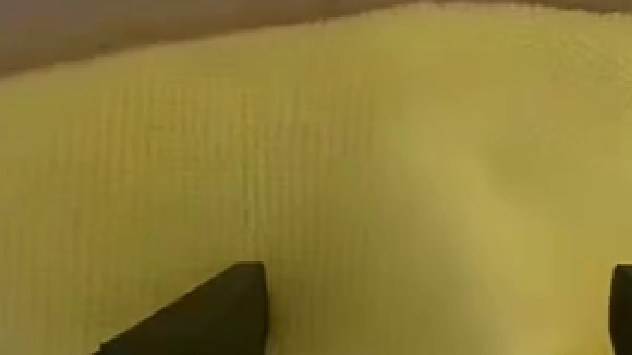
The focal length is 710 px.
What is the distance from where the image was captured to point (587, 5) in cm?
13.2

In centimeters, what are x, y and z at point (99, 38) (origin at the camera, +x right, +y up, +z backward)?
(-3.8, 2.5, -12.8)

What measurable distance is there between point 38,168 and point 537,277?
8.6 centimetres

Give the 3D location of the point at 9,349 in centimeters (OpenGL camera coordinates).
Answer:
(-4.8, -2.7, -11.7)

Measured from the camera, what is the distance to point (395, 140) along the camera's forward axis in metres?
0.113

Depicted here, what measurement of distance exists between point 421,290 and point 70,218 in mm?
57

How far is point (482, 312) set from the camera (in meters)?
0.118

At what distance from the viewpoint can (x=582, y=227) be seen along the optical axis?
0.129 meters

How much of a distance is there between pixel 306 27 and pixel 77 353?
2.55 inches

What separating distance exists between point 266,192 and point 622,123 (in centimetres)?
6.3

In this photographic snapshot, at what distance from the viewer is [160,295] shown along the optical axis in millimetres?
116

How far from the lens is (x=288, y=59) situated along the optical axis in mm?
113

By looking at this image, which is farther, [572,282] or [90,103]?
[572,282]

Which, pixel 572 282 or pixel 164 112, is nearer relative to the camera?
pixel 164 112

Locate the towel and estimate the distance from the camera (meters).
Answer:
[397, 253], 0.116 meters

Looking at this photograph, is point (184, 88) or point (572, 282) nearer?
point (184, 88)

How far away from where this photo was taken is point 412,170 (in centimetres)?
11.4

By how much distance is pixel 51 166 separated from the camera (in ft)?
0.367
